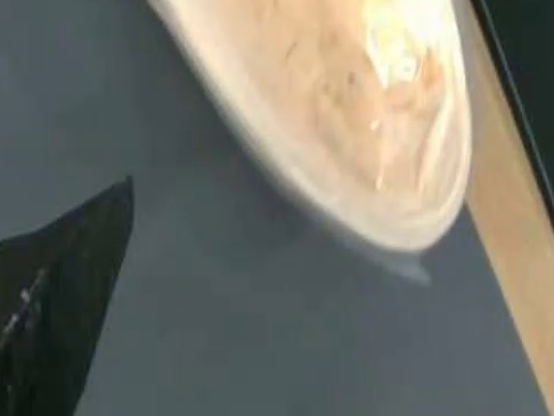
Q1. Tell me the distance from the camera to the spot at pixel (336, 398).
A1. 28.2 cm

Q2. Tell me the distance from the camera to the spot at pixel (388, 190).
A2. 24.6 cm

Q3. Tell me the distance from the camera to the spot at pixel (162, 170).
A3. 24.0 cm

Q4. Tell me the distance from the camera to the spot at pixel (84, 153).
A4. 21.9 cm

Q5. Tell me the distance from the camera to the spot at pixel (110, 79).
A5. 23.2 cm

